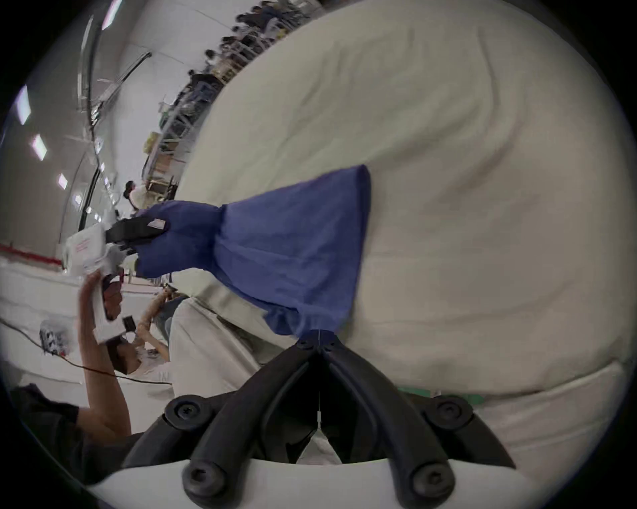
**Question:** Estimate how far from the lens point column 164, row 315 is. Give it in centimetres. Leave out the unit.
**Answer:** 82

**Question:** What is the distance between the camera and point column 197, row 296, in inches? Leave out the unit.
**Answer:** 18

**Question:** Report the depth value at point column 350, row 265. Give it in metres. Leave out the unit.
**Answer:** 0.21

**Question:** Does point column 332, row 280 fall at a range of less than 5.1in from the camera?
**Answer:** No

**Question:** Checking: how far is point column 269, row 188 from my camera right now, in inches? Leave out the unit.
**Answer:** 13

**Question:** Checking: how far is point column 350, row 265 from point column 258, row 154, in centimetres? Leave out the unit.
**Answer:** 32

